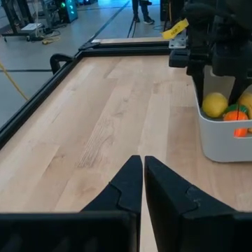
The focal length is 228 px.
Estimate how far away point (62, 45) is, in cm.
396.3
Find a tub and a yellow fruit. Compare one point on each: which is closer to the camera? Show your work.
Tub: pixel (248, 143), depth ≈ 30.0 cm
Yellow fruit: pixel (214, 105), depth ≈ 37.7 cm
Compare the depths: 30.0 < 37.7
Closer: tub
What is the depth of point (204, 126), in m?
0.31
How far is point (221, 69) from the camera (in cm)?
31.2
